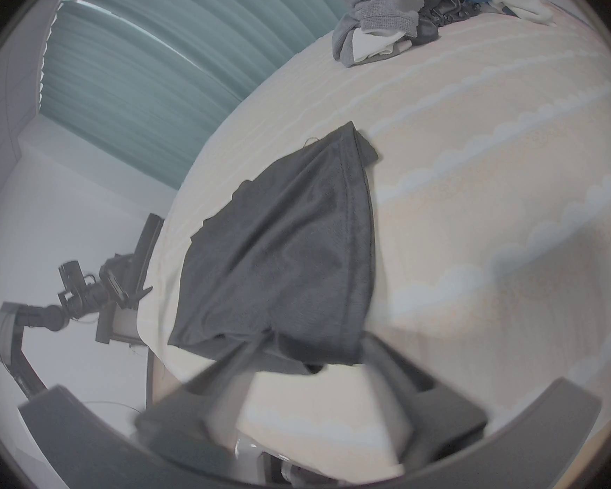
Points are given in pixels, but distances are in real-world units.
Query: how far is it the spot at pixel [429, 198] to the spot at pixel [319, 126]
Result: Roughly 18.0 cm.
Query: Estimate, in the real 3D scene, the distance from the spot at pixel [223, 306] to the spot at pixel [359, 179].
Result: Roughly 18.8 cm.
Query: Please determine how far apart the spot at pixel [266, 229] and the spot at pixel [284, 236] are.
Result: Roughly 2.5 cm.
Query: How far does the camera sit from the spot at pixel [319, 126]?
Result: Roughly 21.4 cm.
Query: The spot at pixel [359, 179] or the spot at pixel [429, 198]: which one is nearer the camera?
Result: The spot at pixel [429, 198].
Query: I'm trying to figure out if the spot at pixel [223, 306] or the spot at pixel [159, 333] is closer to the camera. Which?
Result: The spot at pixel [223, 306].
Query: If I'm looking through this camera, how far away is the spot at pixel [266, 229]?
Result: Roughly 17.7 cm.
